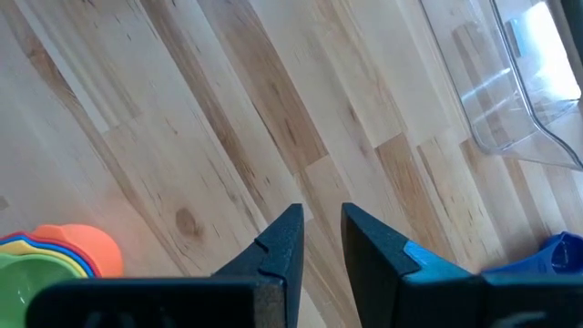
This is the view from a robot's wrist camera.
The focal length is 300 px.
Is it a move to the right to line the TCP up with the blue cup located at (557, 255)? Yes
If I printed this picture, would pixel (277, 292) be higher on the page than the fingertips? No
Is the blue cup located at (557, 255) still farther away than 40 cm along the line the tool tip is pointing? No
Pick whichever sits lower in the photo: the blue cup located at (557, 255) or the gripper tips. The blue cup located at (557, 255)
